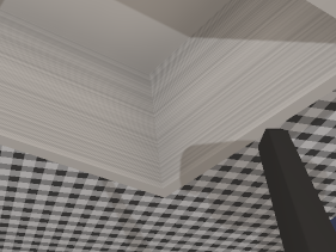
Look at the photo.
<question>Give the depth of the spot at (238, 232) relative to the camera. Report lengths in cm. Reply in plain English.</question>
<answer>About 50.2 cm.</answer>
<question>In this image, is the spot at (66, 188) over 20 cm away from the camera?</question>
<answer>yes</answer>
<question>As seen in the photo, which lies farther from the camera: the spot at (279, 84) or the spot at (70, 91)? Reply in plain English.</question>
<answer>The spot at (70, 91) is farther.</answer>
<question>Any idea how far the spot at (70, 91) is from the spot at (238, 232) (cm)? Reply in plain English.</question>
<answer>31.0 cm or so.</answer>
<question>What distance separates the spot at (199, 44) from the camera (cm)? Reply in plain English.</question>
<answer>Roughly 26.1 cm from the viewpoint.</answer>
